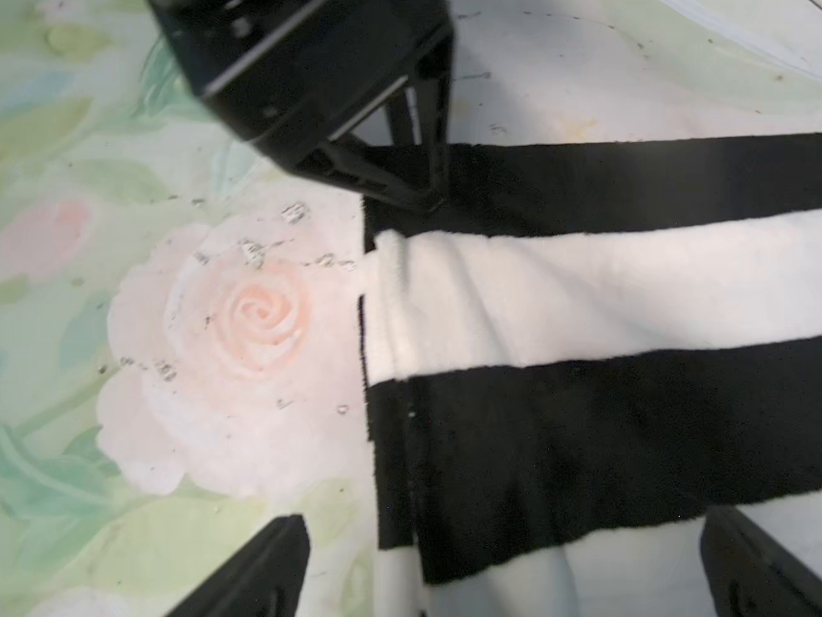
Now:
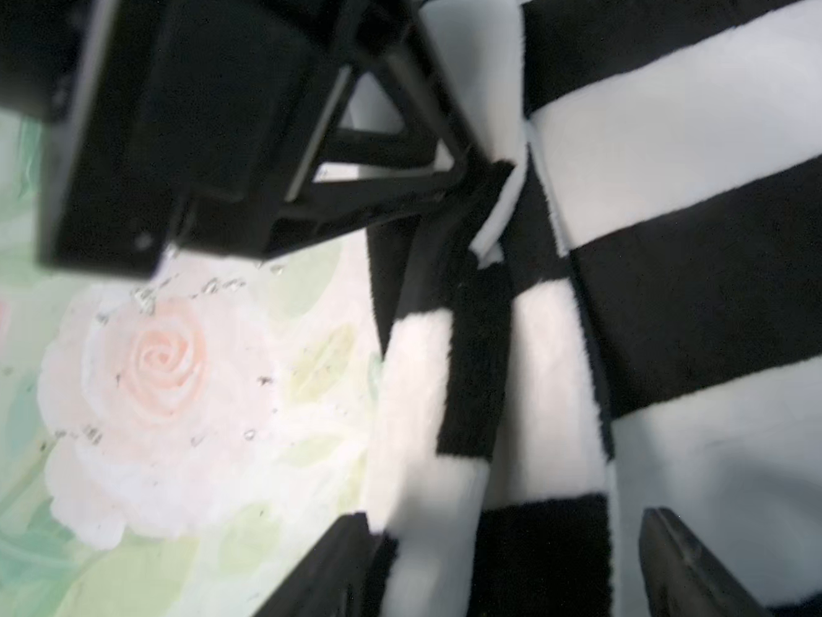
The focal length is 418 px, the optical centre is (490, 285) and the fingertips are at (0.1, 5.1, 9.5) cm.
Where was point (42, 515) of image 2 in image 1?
[84, 442]
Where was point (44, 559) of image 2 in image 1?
[75, 491]
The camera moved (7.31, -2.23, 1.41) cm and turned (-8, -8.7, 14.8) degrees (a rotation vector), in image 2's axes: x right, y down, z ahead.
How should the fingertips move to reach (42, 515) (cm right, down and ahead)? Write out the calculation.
Match in image 1: (84, 442)
Lens distortion: small
With the camera's turn undone = (84, 442) rotated by (8, 8.7, -14.8) degrees = (244, 440)
Parallax in x = 244 − 42 = 202 px
Pixels from centre = 244 − 490 = -246 px
Depth = (focal length × move right − pixels from centre × move ahead) / parallax = (418 × 7.31 − (-246) × 1.41) / 202 = (3055.58 − (-346.86)) / 202 = 3402.44 / 202 = 16.8 cm
Right of the camera ≈ -18.1 cm
Down from the camera ≈ 8.5 cm
From the fingertips = (right, down, depth) − fingertips = (-18.1, 8.5, 16.8) − (0.1, 5.1, 9.5) = (-18.2, 3.4, 7.3) cm
Between the fingers? no
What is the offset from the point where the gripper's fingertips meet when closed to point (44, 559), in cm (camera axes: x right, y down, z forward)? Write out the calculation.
Match in image 1: (75, 491)
Lens distortion: small
With the camera's turn undone = (75, 491) rotated by (8, 8.7, -14.8) degrees = (251, 478)
Parallax in x = 251 − 44 = 207 px
Pixels from centre = 251 − 490 = -239 px
Depth = (focal length × move right − pixels from centre × move ahead) / parallax = (418 × 7.31 − (-239) × 1.41) / 207 = (3055.58 − (-336.99)) / 207 = 3392.57 / 207 = 16.4 cm
Right of the camera ≈ -17.6 cm
Down from the camera ≈ 10.0 cm
From the fingertips = (right, down, depth) − fingertips = (-17.6, 10.0, 16.4) − (0.1, 5.1, 9.5) = (-17.7, 4.9, 6.9) cm
Between the fingers? no
